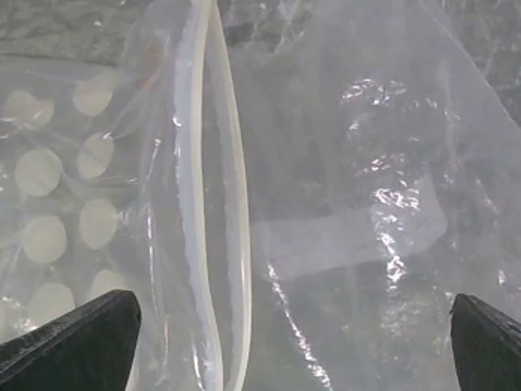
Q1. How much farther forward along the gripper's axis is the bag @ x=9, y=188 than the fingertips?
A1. 167 mm along the approach axis.

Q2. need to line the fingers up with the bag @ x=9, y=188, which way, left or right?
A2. I'd say left.

